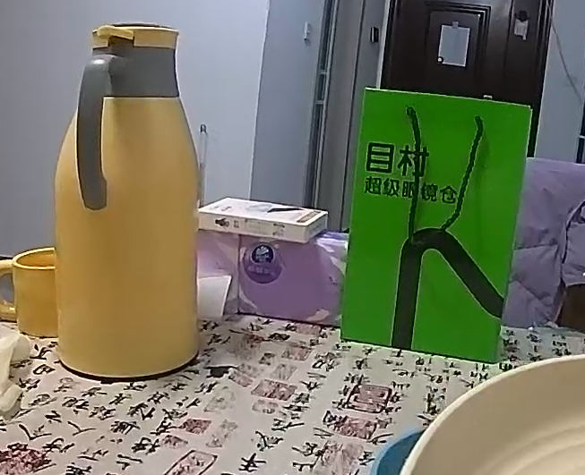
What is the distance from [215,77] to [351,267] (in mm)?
2514

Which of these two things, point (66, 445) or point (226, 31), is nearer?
point (66, 445)

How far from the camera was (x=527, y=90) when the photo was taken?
15.765 feet

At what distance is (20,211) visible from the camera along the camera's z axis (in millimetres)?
3577

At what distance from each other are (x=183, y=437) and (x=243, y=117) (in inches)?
104.87

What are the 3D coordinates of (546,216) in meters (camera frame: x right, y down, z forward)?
(0.523, -0.051, 1.320)

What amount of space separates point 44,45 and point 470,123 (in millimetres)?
3242

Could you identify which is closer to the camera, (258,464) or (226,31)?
(258,464)

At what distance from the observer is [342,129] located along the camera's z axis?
15.150 ft

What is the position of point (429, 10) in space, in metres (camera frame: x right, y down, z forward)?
(0.997, -1.801, 4.962)

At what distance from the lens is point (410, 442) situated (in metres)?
0.373

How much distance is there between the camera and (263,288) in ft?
2.615

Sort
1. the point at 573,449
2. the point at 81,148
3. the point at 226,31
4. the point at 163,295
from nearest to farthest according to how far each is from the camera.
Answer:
the point at 573,449
the point at 81,148
the point at 163,295
the point at 226,31

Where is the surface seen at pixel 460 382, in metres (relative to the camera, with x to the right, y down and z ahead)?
(0.167, 0.145, 0.644)

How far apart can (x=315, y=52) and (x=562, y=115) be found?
2.126 meters

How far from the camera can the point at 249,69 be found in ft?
9.929

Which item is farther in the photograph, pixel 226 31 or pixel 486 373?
pixel 226 31

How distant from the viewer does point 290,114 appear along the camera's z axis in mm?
3508

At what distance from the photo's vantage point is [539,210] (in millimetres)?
1326

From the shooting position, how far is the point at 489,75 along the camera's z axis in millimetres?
4889

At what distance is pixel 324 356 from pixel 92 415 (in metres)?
0.257

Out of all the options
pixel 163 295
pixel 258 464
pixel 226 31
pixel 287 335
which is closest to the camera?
pixel 258 464

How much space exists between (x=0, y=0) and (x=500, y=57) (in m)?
3.540
